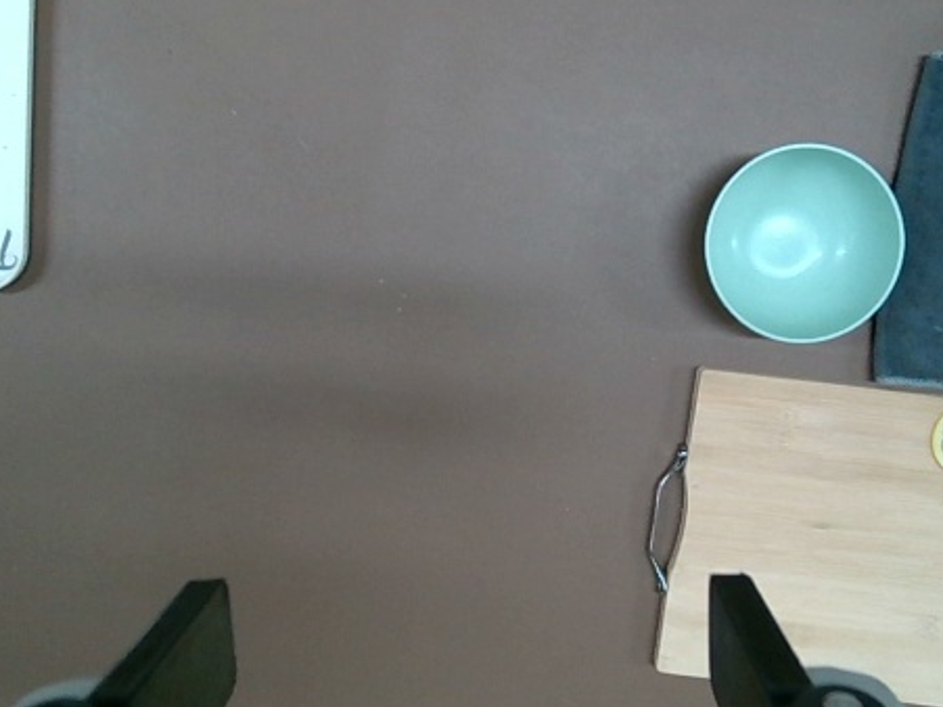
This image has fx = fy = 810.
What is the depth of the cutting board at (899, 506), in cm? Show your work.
Real size ≈ 22.0 cm
Opposite edges: (878, 678), (914, 394)
Size in the image = √((914 - 878)² + (678 - 394)²) = 286 px
Distance = focal length · real size / size in the image = 810 · 22.0 / 286 = 62.3 cm
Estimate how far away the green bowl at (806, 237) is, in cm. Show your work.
Real size ≈ 13.2 cm
Opposite edges: (705, 243), (904, 243)
Size in the image = 904 - 705 = 199 px
Distance = focal length · real size / size in the image = 810 · 13.2 / 199 = 53.7 cm
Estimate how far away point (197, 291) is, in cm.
60.2
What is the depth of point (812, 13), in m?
0.575
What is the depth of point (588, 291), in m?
0.597
